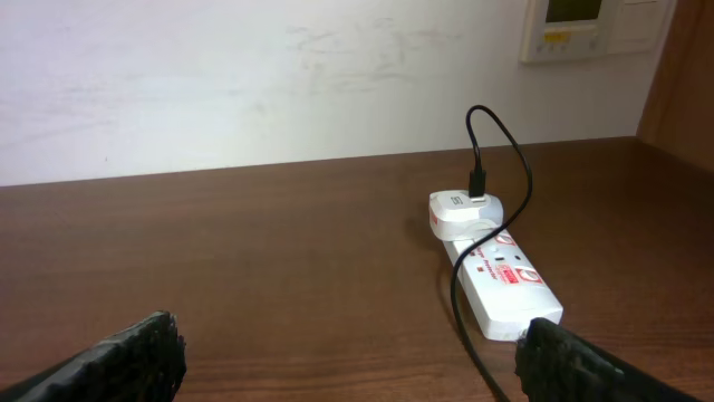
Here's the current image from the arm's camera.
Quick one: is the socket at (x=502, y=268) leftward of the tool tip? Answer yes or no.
no
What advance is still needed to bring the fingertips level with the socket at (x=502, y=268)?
Along where the gripper points, the separation between its tips and the socket at (x=502, y=268) is 0.198 m.
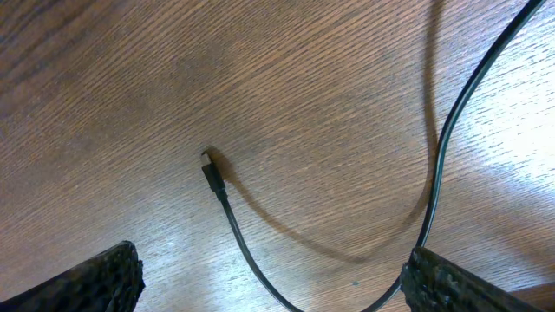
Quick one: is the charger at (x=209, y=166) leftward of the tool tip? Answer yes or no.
yes
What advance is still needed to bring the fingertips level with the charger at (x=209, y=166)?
Along where the gripper points, the separation between its tips and the charger at (x=209, y=166) is 0.088 m.
